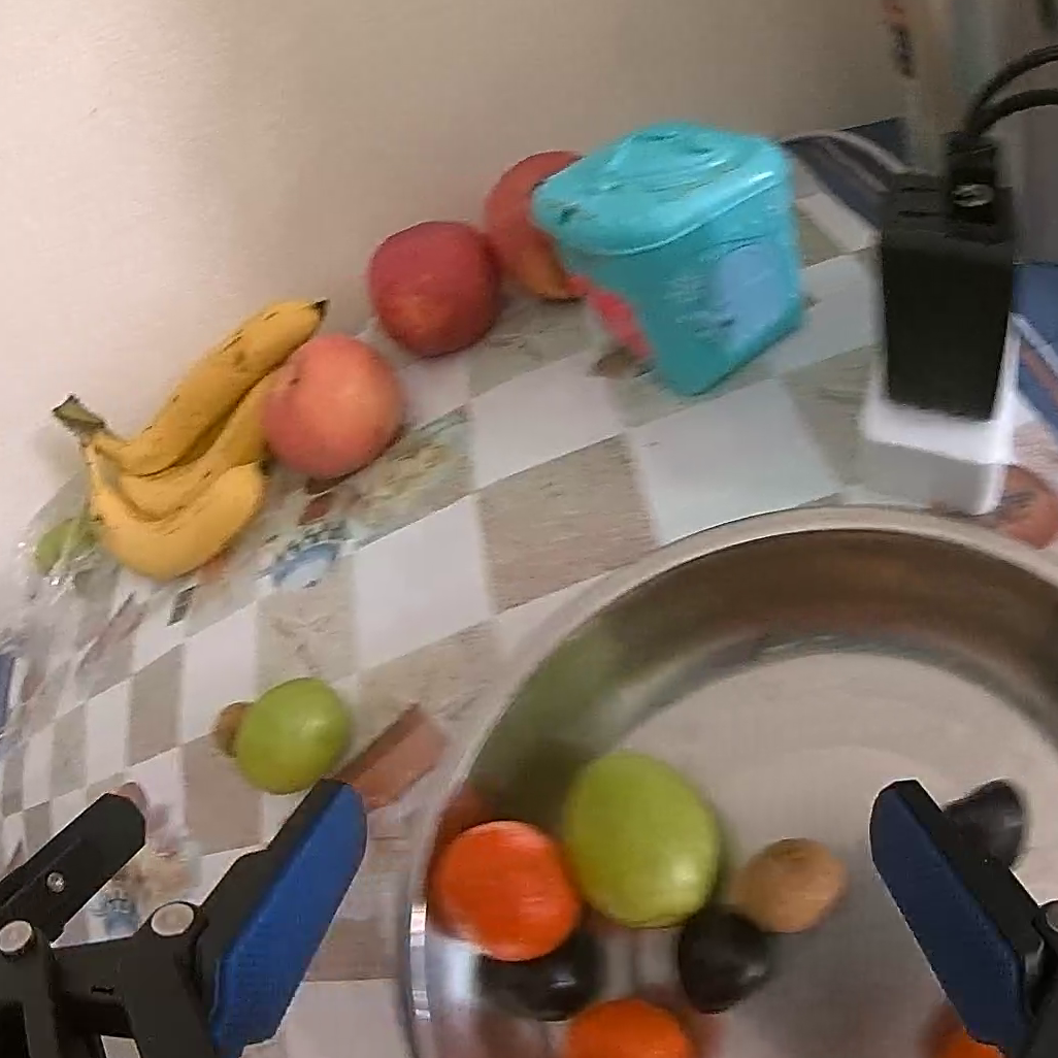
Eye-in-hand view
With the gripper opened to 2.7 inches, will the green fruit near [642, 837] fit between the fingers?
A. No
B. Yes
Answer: B
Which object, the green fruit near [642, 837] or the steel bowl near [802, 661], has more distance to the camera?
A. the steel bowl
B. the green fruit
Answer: A
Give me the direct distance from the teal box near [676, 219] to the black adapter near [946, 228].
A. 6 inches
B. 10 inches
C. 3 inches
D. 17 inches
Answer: C
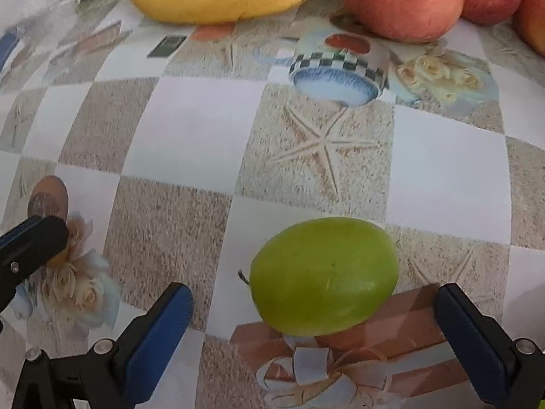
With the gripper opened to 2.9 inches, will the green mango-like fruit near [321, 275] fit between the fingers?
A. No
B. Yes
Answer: B
